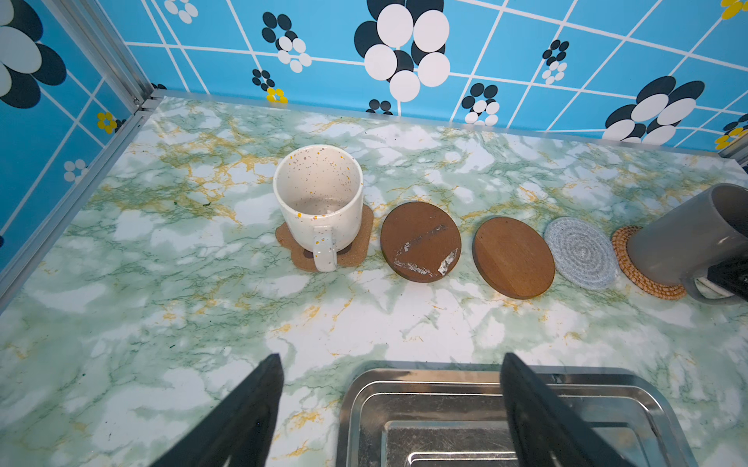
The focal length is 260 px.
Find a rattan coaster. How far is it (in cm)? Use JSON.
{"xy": [646, 283], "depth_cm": 36.0}
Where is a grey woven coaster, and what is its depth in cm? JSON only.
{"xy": [578, 253], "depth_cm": 37.1}
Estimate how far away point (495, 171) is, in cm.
44.4
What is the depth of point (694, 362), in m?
0.32
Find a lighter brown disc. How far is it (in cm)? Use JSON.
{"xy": [513, 258], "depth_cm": 34.9}
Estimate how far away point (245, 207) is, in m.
0.36
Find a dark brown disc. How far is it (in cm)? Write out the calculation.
Pixel: (420, 243)
Opposite edges: (393, 209), (446, 273)
Size in pixels = √((446 - 393)² + (273 - 209)²) = 83 px
Physical size ≈ 10.7 cm
Distance from the camera = focal length × physical size / size in pixels = 260 × 10.7 / 83 = 33.5 cm
